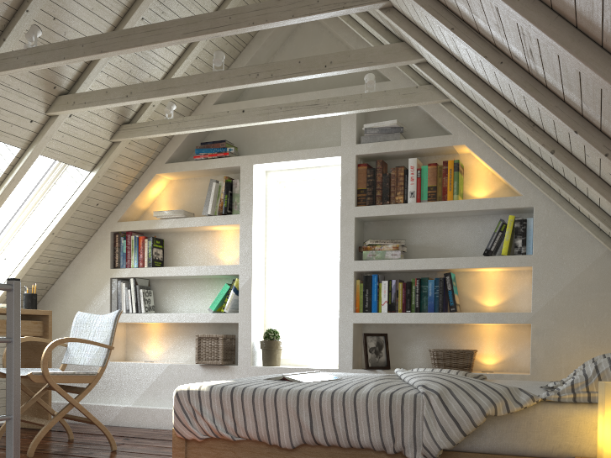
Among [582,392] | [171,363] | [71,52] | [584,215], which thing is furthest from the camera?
[171,363]

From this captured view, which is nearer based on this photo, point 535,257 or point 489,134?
point 489,134

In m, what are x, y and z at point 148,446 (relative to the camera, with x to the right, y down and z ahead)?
(-0.91, 1.25, 4.09)

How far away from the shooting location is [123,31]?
10.9ft

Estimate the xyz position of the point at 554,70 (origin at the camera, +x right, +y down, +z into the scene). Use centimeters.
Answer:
(59, -37, 190)

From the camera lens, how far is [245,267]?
489 cm

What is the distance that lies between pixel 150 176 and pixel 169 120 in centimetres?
75

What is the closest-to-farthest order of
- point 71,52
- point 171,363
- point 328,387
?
point 328,387 → point 71,52 → point 171,363

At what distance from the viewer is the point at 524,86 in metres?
2.13

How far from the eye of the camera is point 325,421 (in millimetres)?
2614

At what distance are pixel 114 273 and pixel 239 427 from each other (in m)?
2.80

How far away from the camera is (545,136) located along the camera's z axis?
8.79ft

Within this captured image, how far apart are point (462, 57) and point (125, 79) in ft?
7.88

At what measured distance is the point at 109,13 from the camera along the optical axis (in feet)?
13.3

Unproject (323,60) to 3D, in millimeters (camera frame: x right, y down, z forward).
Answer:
(80, -770, 3631)

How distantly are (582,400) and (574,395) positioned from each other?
30 mm

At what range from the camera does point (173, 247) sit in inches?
210

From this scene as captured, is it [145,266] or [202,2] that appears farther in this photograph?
[145,266]

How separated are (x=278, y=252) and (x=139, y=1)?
1828 millimetres

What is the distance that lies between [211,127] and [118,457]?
2.00 m

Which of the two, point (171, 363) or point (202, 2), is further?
point (171, 363)

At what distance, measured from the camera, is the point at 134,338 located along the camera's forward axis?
5366mm

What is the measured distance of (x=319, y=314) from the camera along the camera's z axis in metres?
5.04
